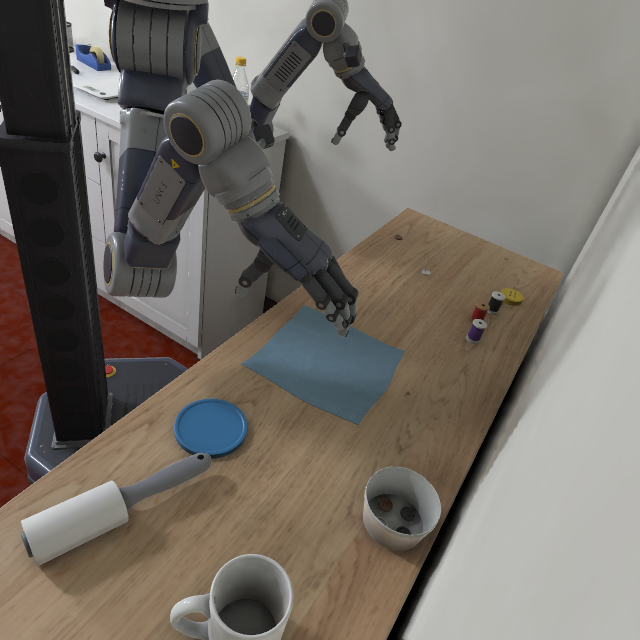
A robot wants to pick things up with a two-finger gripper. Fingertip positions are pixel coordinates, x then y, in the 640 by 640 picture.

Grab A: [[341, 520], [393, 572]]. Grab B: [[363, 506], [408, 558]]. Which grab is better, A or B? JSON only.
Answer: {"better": "B", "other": "slips"}

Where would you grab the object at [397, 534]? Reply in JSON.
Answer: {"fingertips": [[357, 511], [418, 556]]}

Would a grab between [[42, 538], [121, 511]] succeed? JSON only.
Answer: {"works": false, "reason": "too_narrow"}

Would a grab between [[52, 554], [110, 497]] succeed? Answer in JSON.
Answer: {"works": false, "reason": "too_narrow"}

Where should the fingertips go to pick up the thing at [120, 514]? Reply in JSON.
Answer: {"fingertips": [[62, 499], [87, 558]]}

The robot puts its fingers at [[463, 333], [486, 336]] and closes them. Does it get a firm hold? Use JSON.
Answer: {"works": true}

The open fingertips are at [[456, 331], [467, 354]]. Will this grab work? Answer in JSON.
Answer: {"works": false, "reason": "misses"}

